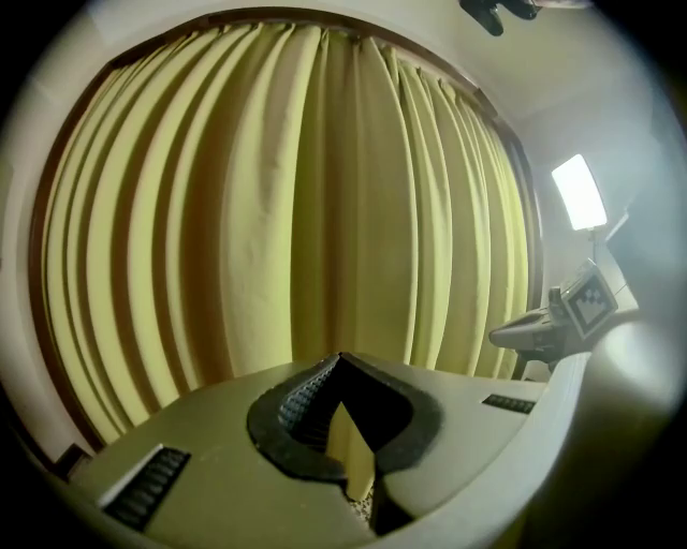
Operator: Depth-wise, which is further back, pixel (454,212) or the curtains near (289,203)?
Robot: Pixel (454,212)
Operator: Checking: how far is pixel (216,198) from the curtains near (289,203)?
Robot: About 154 mm
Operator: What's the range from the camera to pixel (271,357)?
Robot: About 292 mm
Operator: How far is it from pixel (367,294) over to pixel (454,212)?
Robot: About 501 mm
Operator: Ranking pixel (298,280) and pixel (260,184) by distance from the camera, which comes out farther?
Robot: Pixel (298,280)
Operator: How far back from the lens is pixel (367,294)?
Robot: About 401 mm
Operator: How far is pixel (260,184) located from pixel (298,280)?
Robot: About 226 mm
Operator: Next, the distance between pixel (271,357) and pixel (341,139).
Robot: About 580 mm
